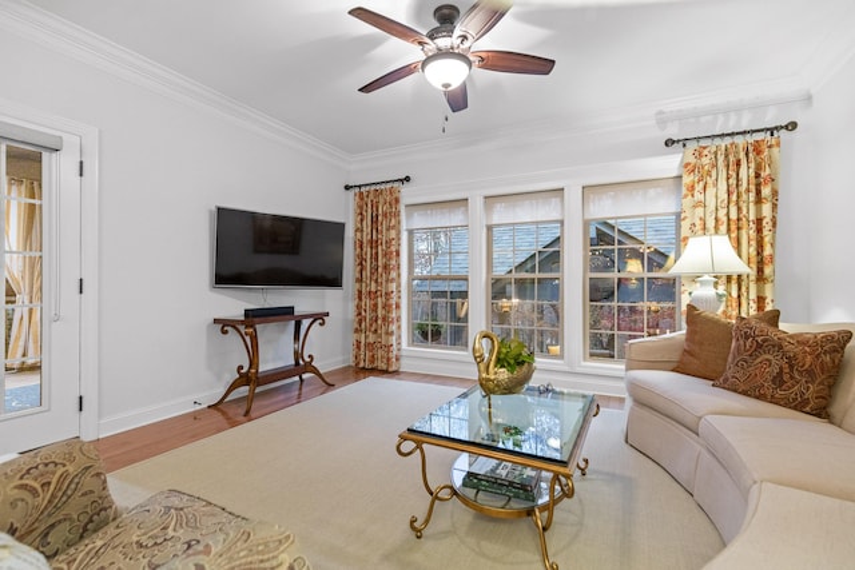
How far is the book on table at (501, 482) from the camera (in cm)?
186.3
